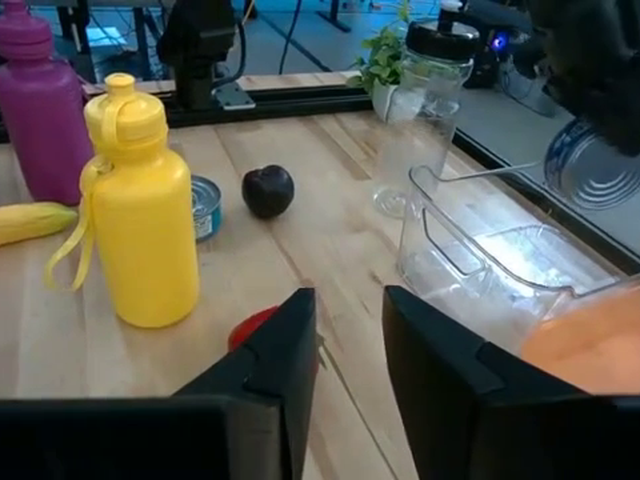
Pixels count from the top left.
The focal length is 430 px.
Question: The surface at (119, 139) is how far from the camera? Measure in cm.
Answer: 25.7

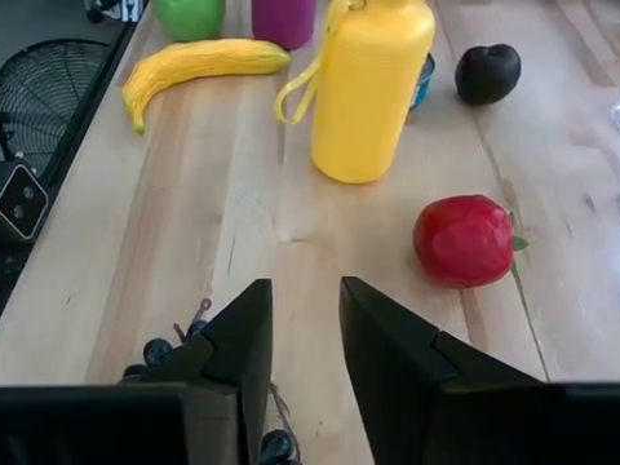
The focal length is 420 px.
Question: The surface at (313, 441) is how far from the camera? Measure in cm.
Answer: 24.5

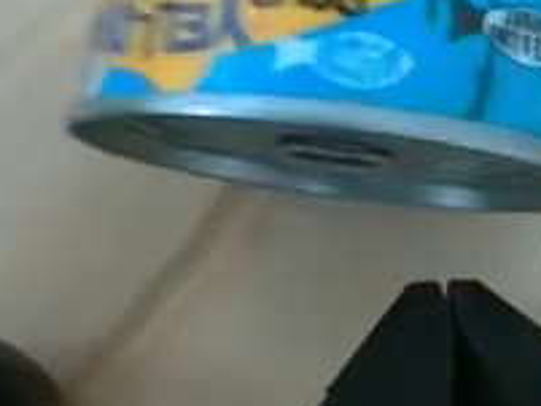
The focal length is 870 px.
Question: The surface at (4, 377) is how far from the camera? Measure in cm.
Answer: 15.6

